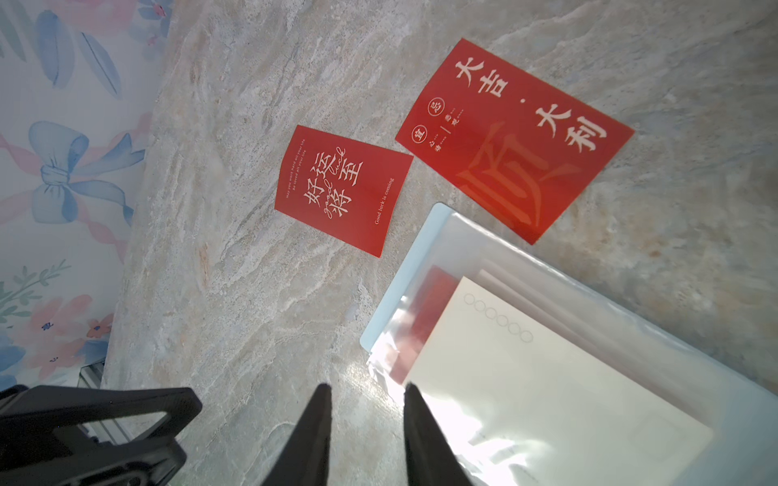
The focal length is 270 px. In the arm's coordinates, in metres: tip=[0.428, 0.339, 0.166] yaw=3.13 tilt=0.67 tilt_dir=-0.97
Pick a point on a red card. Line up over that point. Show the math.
Red card: pixel (506, 135)
Where the gripper would land: (440, 327)
Gap right in the picture ≈ 0.048 m
Gap up in the picture ≈ 0.139 m
Picture right, in the arm's axes = (cos(yaw), sin(yaw)) = (cos(3.13), sin(3.13)) = (-1.000, 0.012)
Picture up, in the arm's axes = (-sin(yaw), cos(yaw)) = (-0.012, -1.000)
Move = gap right × picture right + gap up × picture up = 0.048 × (-1.000, 0.012) + 0.139 × (-0.012, -1.000) = (-0.050, -0.138) m
New position = tip + move = (0.428, 0.339) + (-0.050, -0.138) = (0.378, 0.201) m
Distance to move = √((-0.050)² + (-0.138)²) = 0.147 m
Lined up before moving (within 0.02 m)? 0.147 ≥ 0.02, so no
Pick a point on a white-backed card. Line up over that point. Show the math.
White-backed card: pixel (544, 419)
Where the gripper would land: (440, 327)
Gap right in the picture ≈ 0.065 m
Gap up in the picture ≈ -0.049 m
Picture right, in the arm's axes = (cos(yaw), sin(yaw)) = (cos(3.13), sin(3.13)) = (-1.000, 0.012)
Picture up, in the arm's axes = (-sin(yaw), cos(yaw)) = (-0.012, -1.000)
Move = gap right × picture right + gap up × picture up = 0.065 × (-1.000, 0.012) + (-0.049) × (-0.012, -1.000) = (-0.064, 0.050) m
New position = tip + move = (0.428, 0.339) + (-0.064, 0.050) = (0.364, 0.389) m
Distance to move = √((-0.064)² + 0.050²) = 0.081 m
Lined up before moving (within 0.02 m)? 0.081 ≥ 0.02, so no
